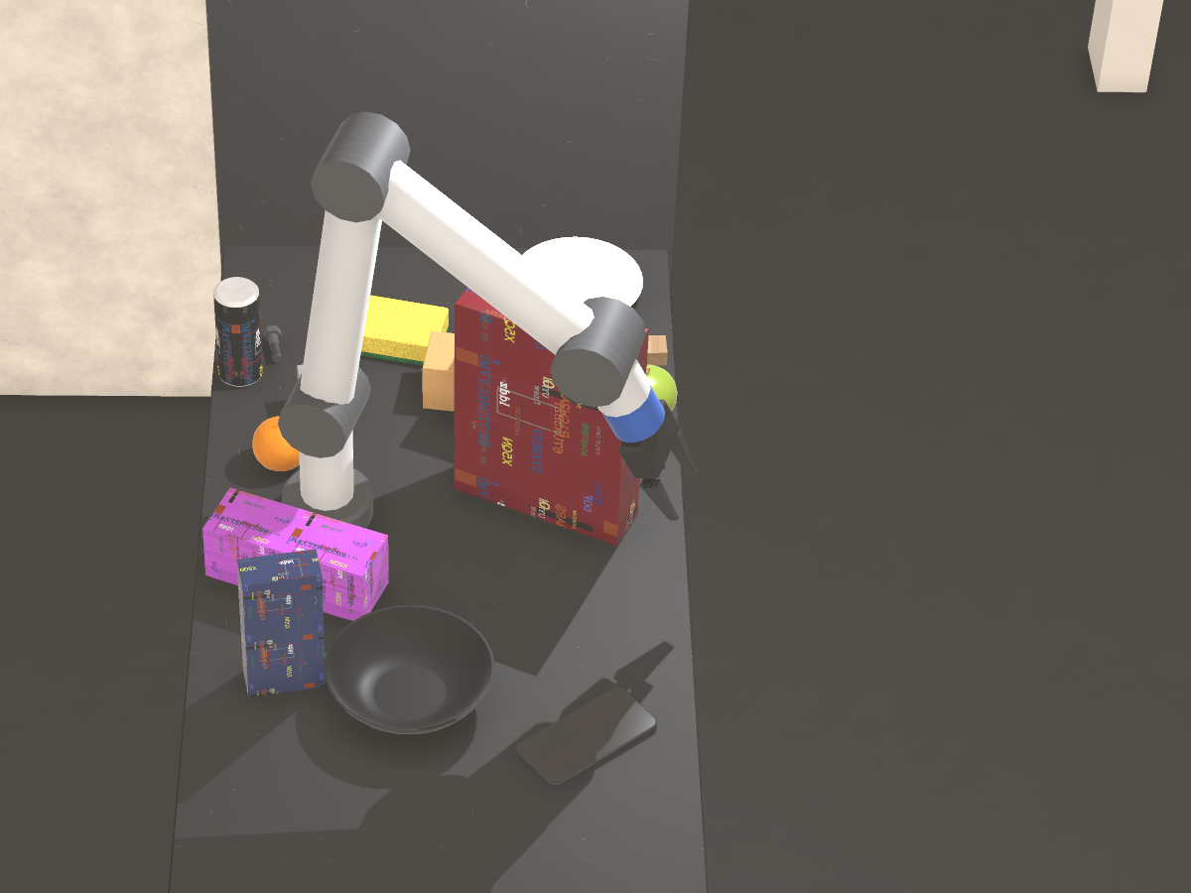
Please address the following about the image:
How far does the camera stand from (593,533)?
150.20 inches

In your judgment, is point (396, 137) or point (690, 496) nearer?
point (396, 137)

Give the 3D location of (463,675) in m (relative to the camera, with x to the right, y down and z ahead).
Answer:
(-0.144, 0.249, 3.646)

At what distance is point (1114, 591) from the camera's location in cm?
505.9

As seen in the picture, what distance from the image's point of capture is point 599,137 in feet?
13.594

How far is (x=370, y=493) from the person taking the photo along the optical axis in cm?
381.3

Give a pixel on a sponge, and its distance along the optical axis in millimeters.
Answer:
(401, 329), 4014 millimeters

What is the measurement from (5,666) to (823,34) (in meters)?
2.034

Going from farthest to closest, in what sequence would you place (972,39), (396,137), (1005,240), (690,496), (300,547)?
(972,39) → (1005,240) → (690,496) → (300,547) → (396,137)

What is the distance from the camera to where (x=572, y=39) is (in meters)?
4.038

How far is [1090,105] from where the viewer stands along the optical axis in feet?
19.436

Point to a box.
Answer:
(298, 530)

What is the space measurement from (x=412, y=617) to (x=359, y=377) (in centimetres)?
27.5

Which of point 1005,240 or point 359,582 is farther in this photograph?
point 1005,240

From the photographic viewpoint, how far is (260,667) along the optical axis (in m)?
3.597

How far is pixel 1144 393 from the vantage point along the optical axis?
538.3 centimetres

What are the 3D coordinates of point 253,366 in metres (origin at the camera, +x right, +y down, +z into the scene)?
(-0.405, -0.095, 3.965)

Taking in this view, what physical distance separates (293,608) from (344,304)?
1.078ft

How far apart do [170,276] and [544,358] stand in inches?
62.25
